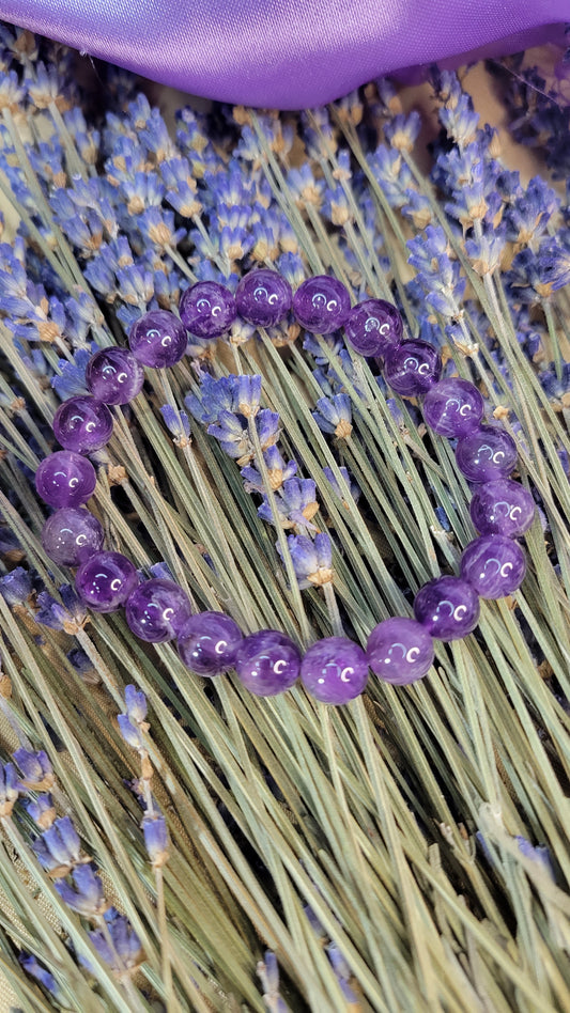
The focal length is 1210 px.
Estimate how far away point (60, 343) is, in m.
0.162
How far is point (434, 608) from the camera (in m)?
0.147
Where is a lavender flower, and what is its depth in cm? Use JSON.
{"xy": [117, 945], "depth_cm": 14.1}
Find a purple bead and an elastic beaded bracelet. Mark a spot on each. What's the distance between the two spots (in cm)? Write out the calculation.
Purple bead: at (400, 651), depth ≈ 14.4 cm
Elastic beaded bracelet: at (271, 645), depth ≈ 14.6 cm
Gap in the image plane ≈ 1.5 cm
Depth gap = 14.6 − 14.4 = 0.2 cm
Straight-line distance = √(gap in the image plane² + depth gap²) = √(1.5² + 0.2²) = 1.5 cm
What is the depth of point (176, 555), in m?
0.156
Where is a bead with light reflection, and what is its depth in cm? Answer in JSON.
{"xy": [157, 610], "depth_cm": 14.9}
